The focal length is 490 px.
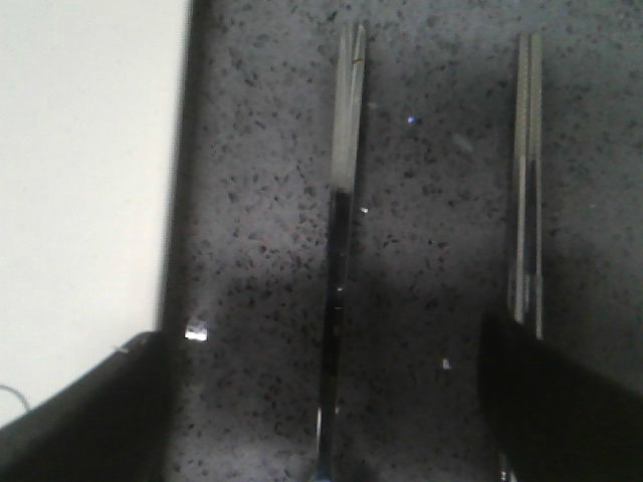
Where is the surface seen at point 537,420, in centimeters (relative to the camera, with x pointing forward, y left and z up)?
(9.0, -4.0, -3.5)

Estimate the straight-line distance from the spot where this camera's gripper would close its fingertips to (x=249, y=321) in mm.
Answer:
47

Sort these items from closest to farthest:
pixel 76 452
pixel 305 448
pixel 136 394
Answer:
pixel 76 452 → pixel 136 394 → pixel 305 448

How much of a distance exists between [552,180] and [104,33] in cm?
14.9

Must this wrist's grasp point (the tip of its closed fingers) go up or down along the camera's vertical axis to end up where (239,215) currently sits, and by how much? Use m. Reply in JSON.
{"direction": "up", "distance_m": 0.036}

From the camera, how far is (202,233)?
158 mm

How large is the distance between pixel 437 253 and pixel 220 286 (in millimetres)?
69

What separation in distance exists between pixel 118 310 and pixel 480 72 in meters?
0.137

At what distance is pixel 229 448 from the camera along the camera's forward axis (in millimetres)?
155

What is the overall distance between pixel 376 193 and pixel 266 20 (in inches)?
2.61

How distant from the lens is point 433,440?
0.503ft

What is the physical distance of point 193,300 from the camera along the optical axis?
15.7cm

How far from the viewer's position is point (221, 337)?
156 millimetres

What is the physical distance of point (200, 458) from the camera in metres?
0.155

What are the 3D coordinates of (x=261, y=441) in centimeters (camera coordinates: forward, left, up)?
(15.5, 1.8, -6.6)

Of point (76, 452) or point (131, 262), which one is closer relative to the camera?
point (76, 452)

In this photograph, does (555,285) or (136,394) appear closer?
(136,394)

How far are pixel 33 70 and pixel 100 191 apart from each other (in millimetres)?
45

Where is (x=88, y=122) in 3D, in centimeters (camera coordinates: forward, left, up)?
(15.9, 7.3, 3.4)

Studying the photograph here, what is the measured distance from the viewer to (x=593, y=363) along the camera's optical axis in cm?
15.3

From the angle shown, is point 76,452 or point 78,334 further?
point 78,334

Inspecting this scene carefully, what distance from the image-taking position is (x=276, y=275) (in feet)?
0.515

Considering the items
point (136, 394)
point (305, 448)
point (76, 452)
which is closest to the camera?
point (76, 452)

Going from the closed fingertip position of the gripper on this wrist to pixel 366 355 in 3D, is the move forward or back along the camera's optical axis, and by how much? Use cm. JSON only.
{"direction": "forward", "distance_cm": 3.9}

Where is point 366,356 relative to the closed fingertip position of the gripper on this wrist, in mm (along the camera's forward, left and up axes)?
(39, -12, -8)

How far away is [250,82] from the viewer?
16.0 cm
